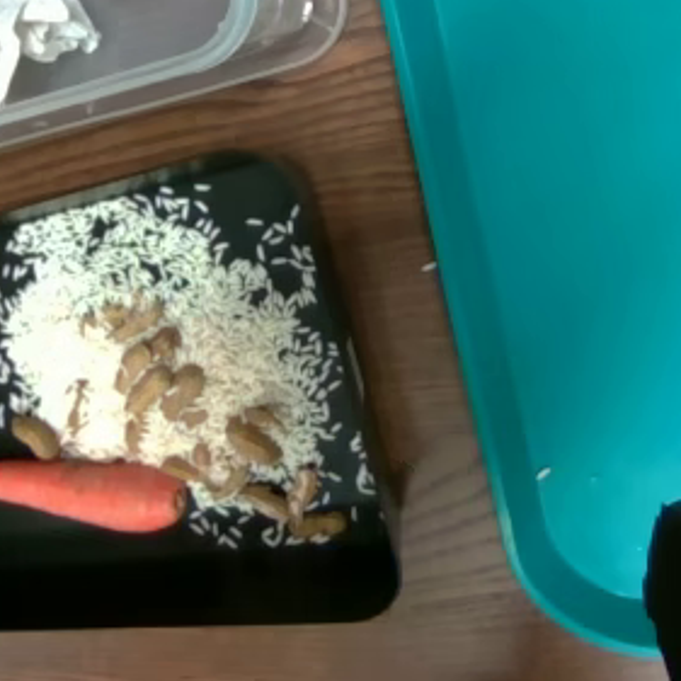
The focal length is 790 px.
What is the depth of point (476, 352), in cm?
28.8
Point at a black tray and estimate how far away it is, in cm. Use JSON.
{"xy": [13, 568], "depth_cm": 40.3}
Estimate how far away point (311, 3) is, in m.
0.287
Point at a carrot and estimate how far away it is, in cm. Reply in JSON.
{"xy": [119, 495], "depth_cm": 34.5}
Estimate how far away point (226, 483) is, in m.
0.336
